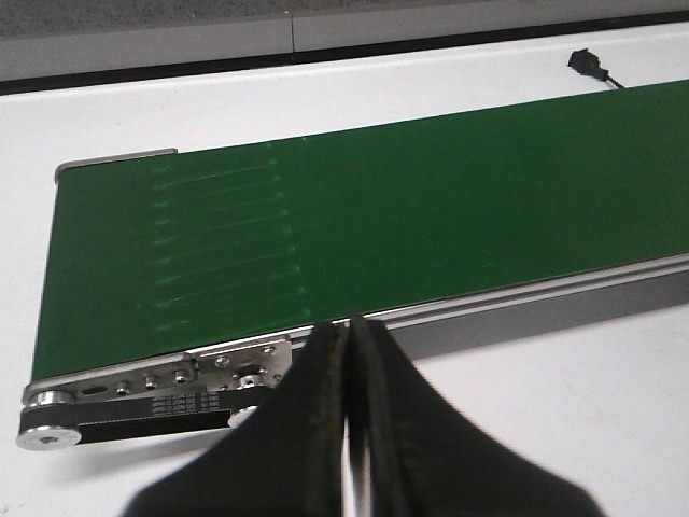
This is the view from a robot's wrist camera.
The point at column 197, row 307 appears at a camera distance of 29 cm.
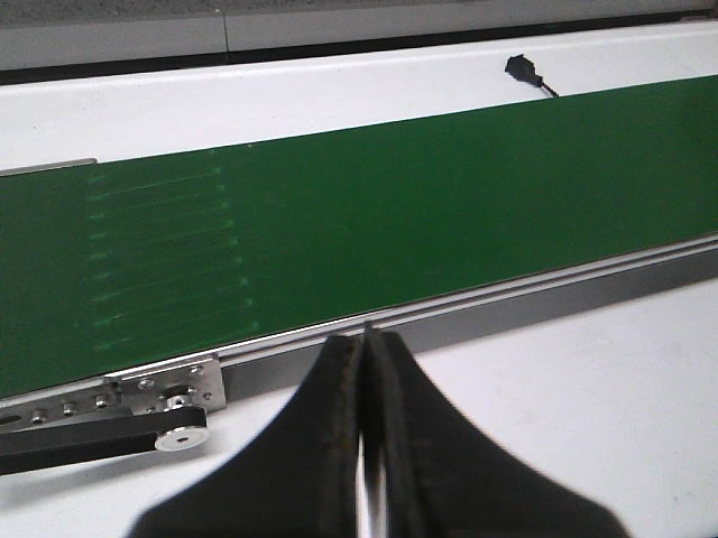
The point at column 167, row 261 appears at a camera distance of 32 cm.
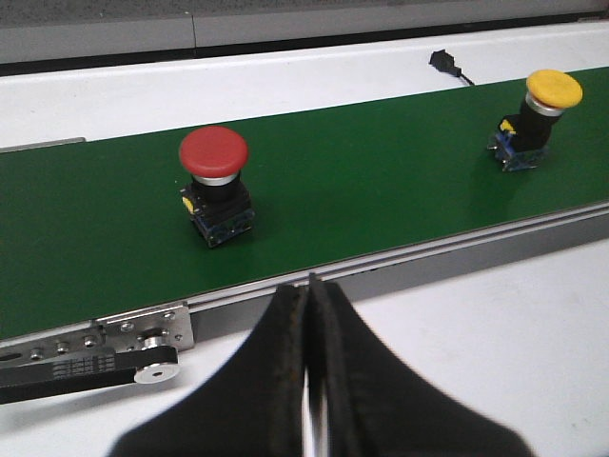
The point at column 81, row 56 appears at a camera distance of 51 cm.
